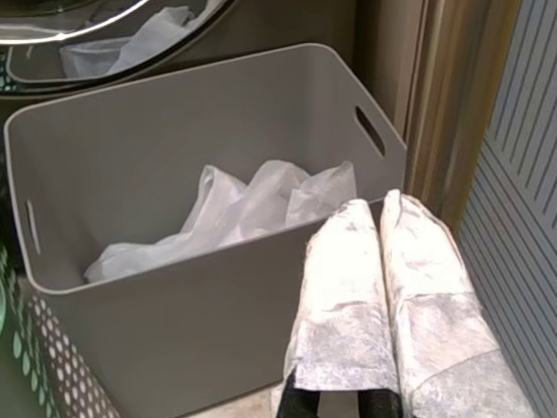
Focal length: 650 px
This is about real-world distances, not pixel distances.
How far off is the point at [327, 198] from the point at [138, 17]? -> approximately 25.2 centimeters
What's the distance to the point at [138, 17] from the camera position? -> approximately 64.3 centimeters
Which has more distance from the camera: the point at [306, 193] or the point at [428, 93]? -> the point at [306, 193]
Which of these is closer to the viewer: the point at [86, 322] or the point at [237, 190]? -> the point at [86, 322]
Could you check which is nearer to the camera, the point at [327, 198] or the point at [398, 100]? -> the point at [327, 198]
